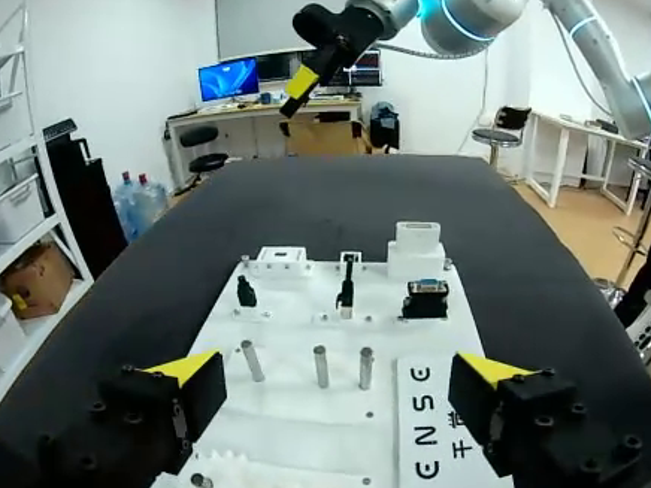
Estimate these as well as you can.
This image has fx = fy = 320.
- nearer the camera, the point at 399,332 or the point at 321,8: The point at 399,332.
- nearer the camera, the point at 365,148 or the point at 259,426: The point at 259,426.
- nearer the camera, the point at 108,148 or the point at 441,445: The point at 441,445.
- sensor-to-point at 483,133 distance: 2072mm.
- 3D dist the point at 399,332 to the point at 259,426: 142mm.
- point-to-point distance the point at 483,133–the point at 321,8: 2160mm.
